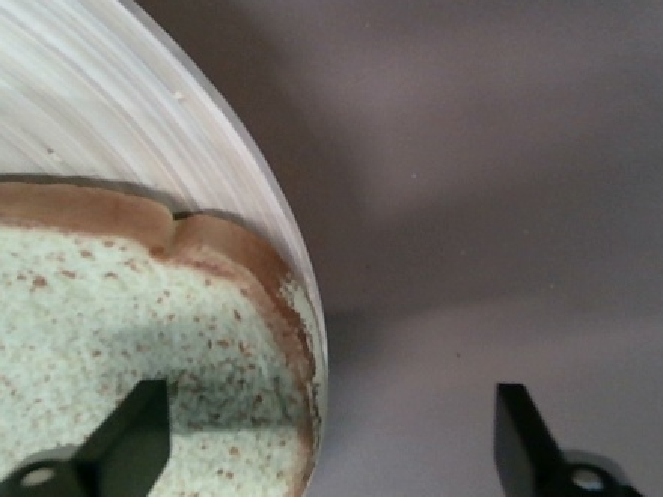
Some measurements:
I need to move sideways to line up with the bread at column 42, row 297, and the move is 7.2 cm left.
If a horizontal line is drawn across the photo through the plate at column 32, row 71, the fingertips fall below it.
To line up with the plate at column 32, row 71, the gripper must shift left.
